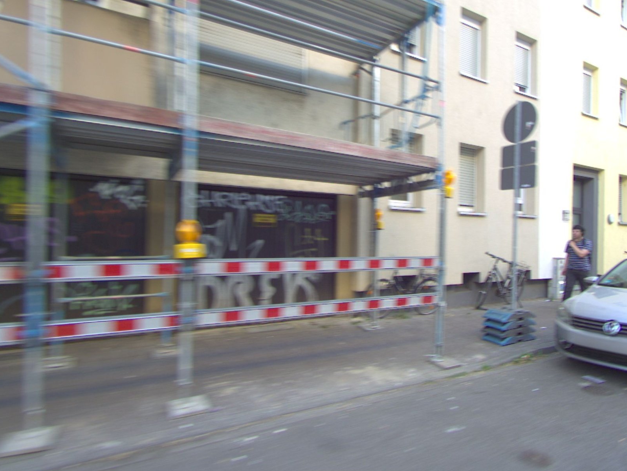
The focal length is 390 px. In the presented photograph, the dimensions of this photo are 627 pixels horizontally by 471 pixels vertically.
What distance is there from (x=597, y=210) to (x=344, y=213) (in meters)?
8.44

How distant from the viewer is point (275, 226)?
646 centimetres

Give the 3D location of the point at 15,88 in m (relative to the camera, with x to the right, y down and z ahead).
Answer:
(-2.23, -1.06, 3.07)

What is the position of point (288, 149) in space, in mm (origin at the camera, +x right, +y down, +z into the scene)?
(-260, -874, 4119)

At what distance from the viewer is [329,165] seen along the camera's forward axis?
504cm

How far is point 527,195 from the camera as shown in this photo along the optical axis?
30.2ft

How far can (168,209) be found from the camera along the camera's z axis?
508 centimetres

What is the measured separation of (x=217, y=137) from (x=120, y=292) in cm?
279

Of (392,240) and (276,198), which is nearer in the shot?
(276,198)

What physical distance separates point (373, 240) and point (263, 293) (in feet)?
6.48

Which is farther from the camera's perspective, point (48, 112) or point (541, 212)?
point (541, 212)

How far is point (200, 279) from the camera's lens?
5846mm

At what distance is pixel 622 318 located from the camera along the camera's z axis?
3.99 meters

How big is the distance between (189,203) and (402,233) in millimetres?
3809

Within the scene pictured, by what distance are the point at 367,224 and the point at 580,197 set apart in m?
7.86

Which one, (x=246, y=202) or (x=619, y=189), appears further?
(x=619, y=189)

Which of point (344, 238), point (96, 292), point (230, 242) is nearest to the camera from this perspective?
point (96, 292)

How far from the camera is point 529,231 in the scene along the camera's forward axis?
9.03 meters

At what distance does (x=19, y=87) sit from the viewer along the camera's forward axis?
3076mm

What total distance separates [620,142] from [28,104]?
1395 centimetres

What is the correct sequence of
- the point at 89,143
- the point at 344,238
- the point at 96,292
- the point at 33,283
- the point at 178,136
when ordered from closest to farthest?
the point at 33,283 < the point at 178,136 < the point at 89,143 < the point at 96,292 < the point at 344,238

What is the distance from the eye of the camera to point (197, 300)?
5.84 meters

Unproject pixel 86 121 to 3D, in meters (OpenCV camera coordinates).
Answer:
(-1.97, -0.95, 3.51)
